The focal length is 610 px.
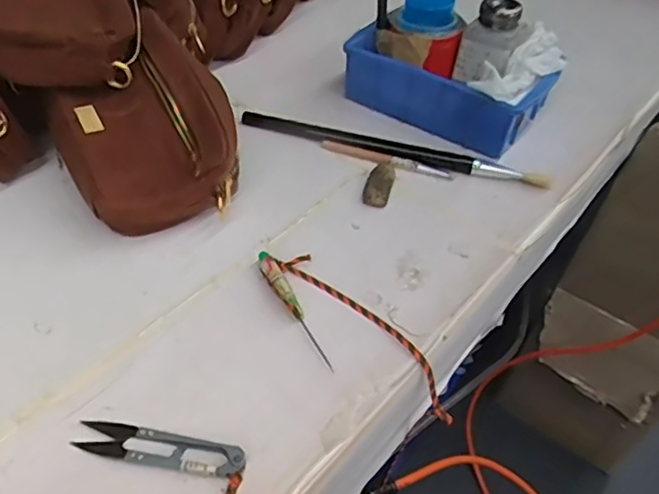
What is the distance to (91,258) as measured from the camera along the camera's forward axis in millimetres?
473

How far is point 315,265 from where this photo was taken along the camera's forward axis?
0.476m

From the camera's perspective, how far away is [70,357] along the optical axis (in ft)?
1.343

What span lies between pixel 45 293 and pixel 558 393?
1013 millimetres

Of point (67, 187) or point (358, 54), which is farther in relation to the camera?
point (358, 54)

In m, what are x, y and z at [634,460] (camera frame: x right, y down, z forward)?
(0.591, 0.415, 1.187)

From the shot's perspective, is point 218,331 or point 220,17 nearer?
point 218,331

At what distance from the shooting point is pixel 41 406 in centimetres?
38.1

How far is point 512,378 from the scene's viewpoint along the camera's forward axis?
121.0cm

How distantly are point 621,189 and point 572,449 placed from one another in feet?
1.996

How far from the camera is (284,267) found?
47.1cm

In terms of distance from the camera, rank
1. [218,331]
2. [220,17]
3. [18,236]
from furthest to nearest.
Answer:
[220,17] → [18,236] → [218,331]

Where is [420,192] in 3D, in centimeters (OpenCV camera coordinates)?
(8.2, -4.8, 54.7)

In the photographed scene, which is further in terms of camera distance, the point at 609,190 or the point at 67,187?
the point at 609,190

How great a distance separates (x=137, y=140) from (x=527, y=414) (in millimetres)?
1010

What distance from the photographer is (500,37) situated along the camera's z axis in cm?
61.7

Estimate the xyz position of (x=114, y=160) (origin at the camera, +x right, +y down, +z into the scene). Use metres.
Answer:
(-0.169, -0.068, 0.481)

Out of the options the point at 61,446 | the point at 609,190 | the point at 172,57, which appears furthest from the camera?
the point at 609,190

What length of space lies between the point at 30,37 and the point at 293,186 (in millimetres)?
236

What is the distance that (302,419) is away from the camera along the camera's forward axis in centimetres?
38.4

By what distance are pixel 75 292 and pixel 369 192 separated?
0.253 m

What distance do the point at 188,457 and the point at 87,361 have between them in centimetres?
10.5

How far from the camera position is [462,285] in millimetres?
485
